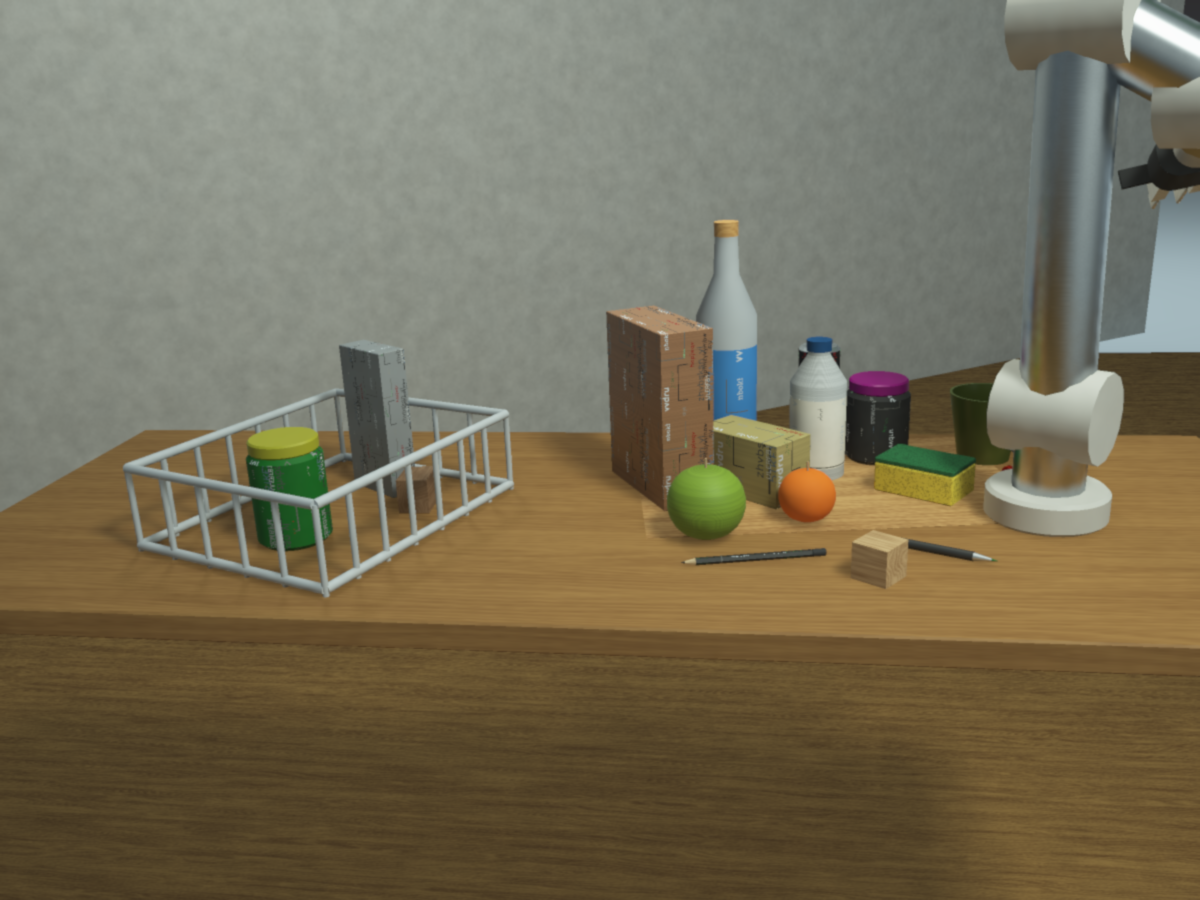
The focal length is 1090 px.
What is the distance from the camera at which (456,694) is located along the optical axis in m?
2.668

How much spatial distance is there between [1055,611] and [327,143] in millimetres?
3235

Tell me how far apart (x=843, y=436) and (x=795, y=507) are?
0.182 m

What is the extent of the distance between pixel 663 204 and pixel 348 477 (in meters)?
3.178

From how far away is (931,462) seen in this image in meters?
1.246

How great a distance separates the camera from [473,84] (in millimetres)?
3868

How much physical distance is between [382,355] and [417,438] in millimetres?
294

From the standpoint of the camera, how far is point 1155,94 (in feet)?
3.226

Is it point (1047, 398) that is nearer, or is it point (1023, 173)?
point (1047, 398)

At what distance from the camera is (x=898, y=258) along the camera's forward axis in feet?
16.438

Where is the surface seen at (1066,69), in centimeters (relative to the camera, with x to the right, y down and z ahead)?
(42.7, -34.8, 100.1)

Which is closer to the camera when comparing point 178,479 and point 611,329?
point 178,479

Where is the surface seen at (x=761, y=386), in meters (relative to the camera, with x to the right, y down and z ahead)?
(0.714, -0.281, 4.830)

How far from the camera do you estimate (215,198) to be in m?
3.565

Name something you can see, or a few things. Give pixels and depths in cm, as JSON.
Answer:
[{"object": "box", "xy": [376, 408], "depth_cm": 129.6}, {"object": "jar", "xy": [876, 414], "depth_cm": 133.7}]

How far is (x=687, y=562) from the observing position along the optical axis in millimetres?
1101

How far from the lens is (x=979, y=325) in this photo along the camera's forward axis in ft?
17.617

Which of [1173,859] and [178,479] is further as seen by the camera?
[1173,859]
